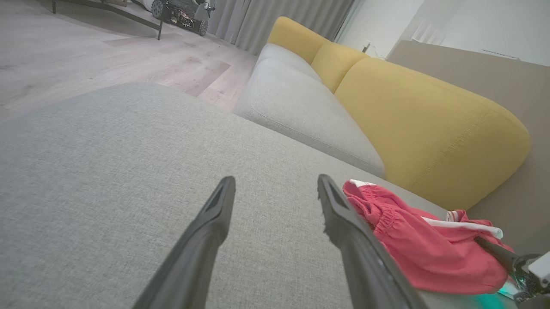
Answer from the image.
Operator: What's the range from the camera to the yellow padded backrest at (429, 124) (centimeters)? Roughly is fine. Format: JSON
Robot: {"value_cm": 70}
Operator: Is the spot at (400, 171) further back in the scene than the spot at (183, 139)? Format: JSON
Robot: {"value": true}
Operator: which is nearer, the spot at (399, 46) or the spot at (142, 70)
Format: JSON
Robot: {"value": "spot at (142, 70)"}
